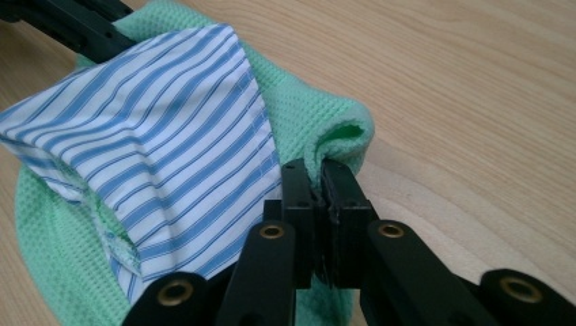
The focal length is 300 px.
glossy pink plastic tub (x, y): Glossy pink plastic tub not visible
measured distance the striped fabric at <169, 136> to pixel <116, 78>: 2.9 cm
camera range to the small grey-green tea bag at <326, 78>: Small grey-green tea bag not visible
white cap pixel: No white cap in view
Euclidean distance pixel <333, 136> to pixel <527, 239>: 9.2 cm
